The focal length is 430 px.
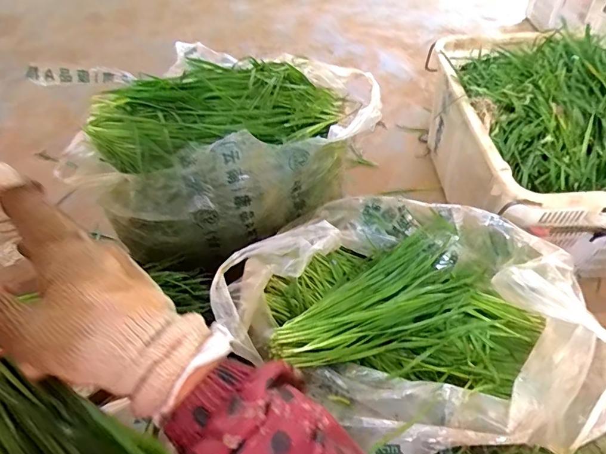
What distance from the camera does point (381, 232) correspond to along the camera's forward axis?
0.815 metres

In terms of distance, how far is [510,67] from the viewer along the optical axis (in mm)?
964

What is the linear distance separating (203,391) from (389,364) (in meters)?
0.476

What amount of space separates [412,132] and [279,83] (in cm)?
67.0

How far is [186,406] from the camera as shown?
0.725 ft

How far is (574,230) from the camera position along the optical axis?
867 mm

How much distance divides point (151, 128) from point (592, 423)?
792 millimetres

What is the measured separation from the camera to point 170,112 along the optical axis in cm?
78.9

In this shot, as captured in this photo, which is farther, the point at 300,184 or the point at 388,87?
the point at 388,87

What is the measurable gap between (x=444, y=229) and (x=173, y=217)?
509mm

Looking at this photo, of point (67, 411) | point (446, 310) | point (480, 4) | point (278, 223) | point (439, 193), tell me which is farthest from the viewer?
point (480, 4)

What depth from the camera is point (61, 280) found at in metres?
0.232

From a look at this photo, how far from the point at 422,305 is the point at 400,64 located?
4.015 ft

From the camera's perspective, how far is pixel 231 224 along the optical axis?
2.620ft

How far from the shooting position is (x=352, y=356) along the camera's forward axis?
1.996 ft

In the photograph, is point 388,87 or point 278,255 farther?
point 388,87

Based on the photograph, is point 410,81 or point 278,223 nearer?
point 278,223

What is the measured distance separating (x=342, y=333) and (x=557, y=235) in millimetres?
558

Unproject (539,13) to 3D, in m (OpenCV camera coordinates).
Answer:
(0.953, -0.862, 1.714)

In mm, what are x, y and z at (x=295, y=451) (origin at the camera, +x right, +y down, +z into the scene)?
(-4, 115, 217)

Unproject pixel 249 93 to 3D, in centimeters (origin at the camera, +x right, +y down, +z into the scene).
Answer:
(-10.4, -25.6, 81.6)

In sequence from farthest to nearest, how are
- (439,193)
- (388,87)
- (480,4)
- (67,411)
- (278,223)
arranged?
(480,4)
(388,87)
(439,193)
(278,223)
(67,411)

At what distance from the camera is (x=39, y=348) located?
0.710 feet
